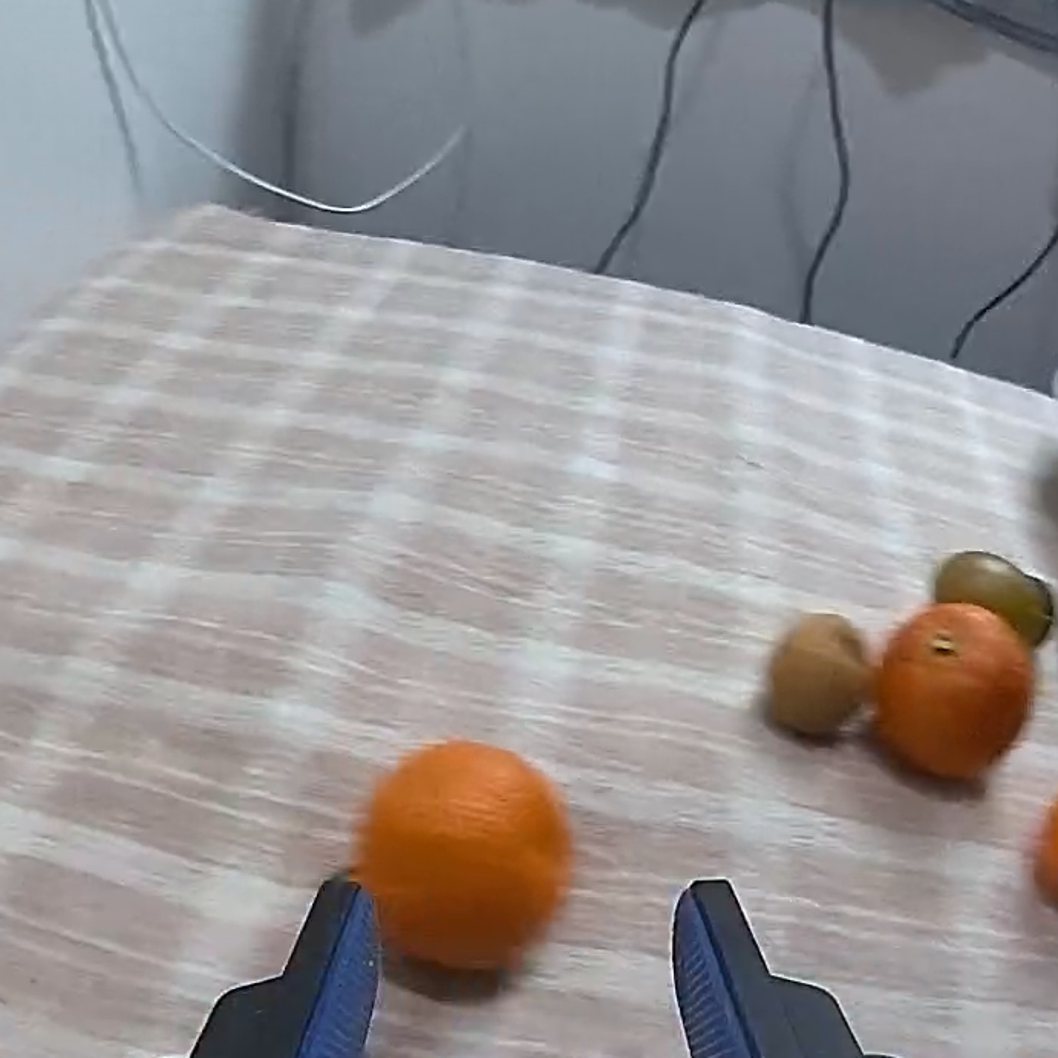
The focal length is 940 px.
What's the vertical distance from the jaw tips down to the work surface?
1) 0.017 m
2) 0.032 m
2)

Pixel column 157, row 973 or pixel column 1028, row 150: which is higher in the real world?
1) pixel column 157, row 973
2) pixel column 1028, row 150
2)

